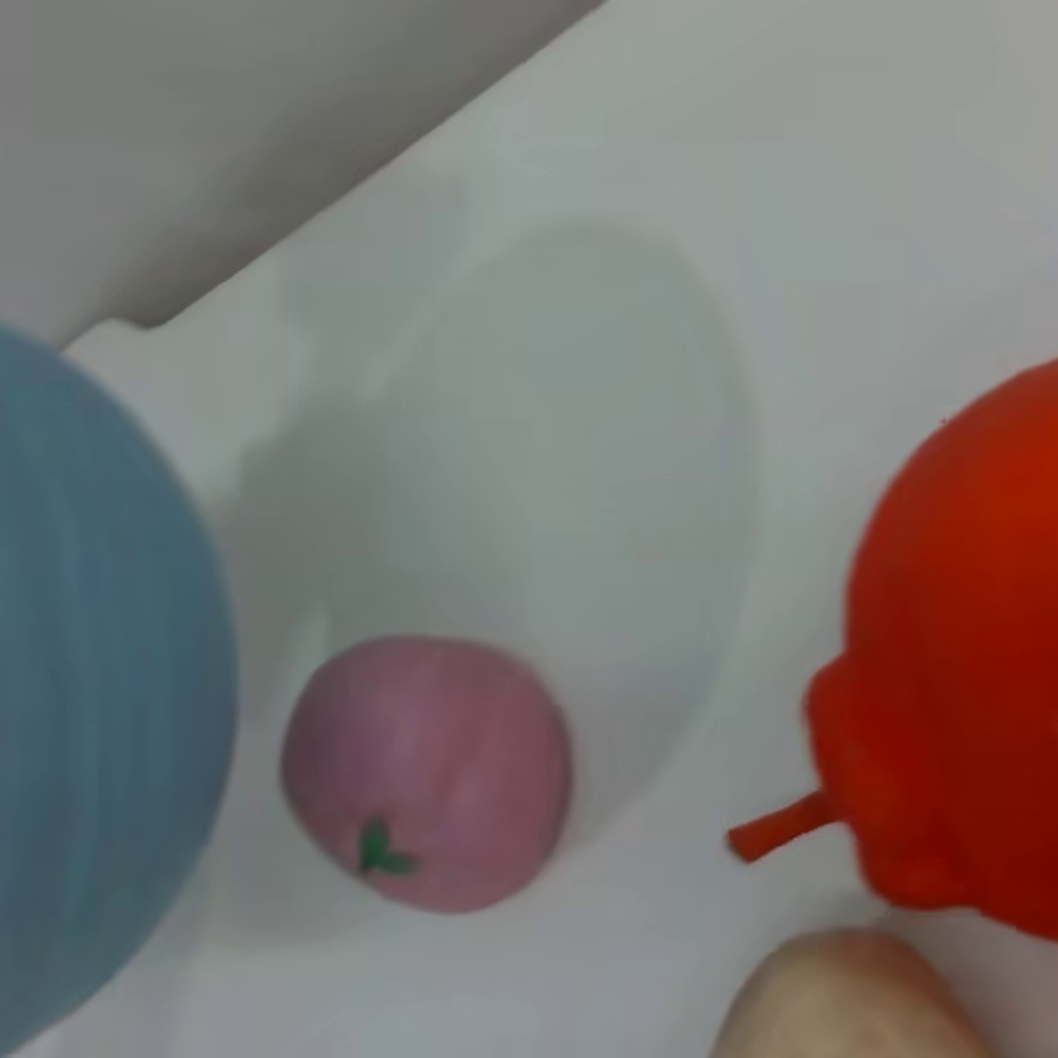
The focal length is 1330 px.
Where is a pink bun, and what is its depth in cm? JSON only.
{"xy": [428, 772], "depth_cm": 27.9}
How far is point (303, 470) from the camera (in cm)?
41.1
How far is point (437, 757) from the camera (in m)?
0.279
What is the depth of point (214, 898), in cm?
38.8
